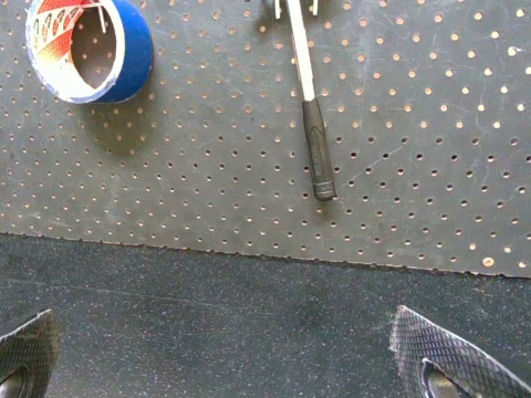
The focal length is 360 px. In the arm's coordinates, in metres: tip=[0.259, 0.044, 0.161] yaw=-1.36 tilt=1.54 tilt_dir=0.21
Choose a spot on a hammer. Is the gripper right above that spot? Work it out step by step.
Hammer: at (316, 138)
Going straight down, the gripper lands: below the picture
Error right in the picture ≈ 0.072 m
Error up in the picture ≈ 0.224 m
Picture right, in the arm's axes = (cos(yaw), sin(yaw)) = (cos(-1.36), sin(-1.36)) = (0.209, -0.978)
Picture up, in the arm's axes = (-sin(yaw), cos(yaw)) = (0.978, 0.209)
Move = error right × picture right + error up × picture up = 0.072 × (0.209, -0.978) + 0.224 × (0.978, 0.209) = (0.234, -0.024) m
New position = tip + move = (0.259, 0.044) + (0.234, -0.024) = (0.493, 0.020) m
Length of the move = √(0.234² + (-0.024)²) = 0.235 m
Lined up (within 0.02 m)? 0.235 ≥ 0.02, so no
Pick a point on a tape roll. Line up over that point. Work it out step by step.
Tape roll: at (55, 40)
Going straight down, the gripper lands: below the picture
Error right in the picture ≈ -0.148 m
Error up in the picture ≈ 0.268 m
Picture right, in the arm's axes = (cos(yaw), sin(yaw)) = (cos(-1.36), sin(-1.36)) = (0.209, -0.978)
Picture up, in the arm's axes = (-sin(yaw), cos(yaw)) = (0.978, 0.209)
Move = error right × picture right + error up × picture up = -0.148 × (0.209, -0.978) + 0.268 × (0.978, 0.209) = (0.231, 0.201) m
New position = tip + move = (0.259, 0.044) + (0.231, 0.201) = (0.490, 0.245) m
Length of the move = √(0.231² + 0.201²) = 0.306 m
Lined up before the move (within 0.02 m)? 0.306 ≥ 0.02, so no
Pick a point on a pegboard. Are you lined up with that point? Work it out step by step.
Pegboard: at (168, 169)
Going straight down, the gripper lands: below the picture
Error right in the picture ≈ -0.064 m
Error up in the picture ≈ 0.253 m
Picture right, in the arm's axes = (cos(yaw), sin(yaw)) = (cos(-1.36), sin(-1.36)) = (0.209, -0.978)
Picture up, in the arm's axes = (-sin(yaw), cos(yaw)) = (0.978, 0.209)
Move = error right × picture right + error up × picture up = -0.064 × (0.209, -0.978) + 0.253 × (0.978, 0.209) = (0.234, 0.115) m
New position = tip + move = (0.259, 0.044) + (0.234, 0.115) = (0.493, 0.159) m
Length of the move = √(0.234² + 0.115²) = 0.261 m
Lined up (within 0.02 m)? 0.261 ≥ 0.02, so no
